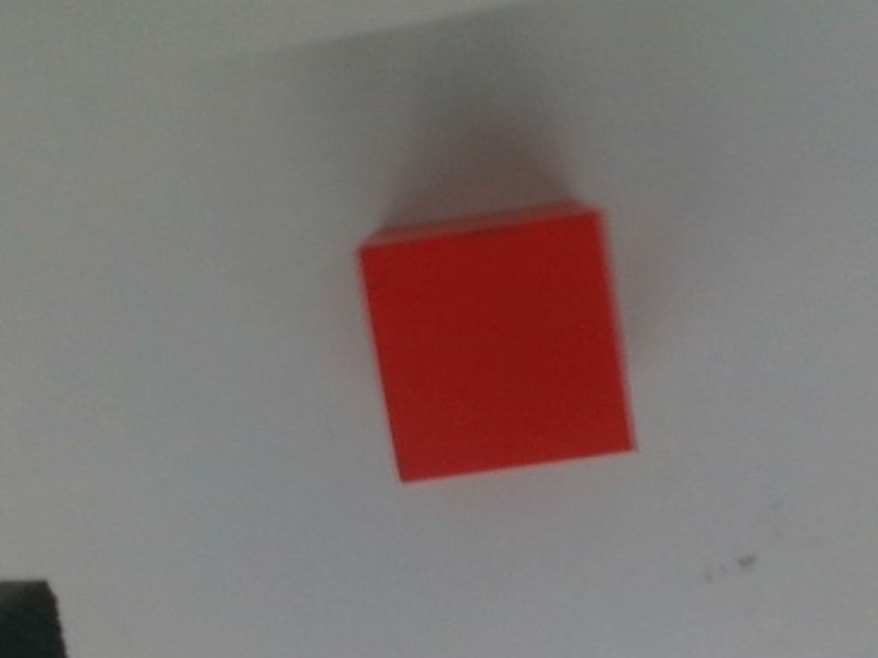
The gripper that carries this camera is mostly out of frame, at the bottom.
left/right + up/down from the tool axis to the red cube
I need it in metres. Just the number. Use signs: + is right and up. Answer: 0.006, 0.003
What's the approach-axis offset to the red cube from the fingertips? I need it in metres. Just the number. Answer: 0.100
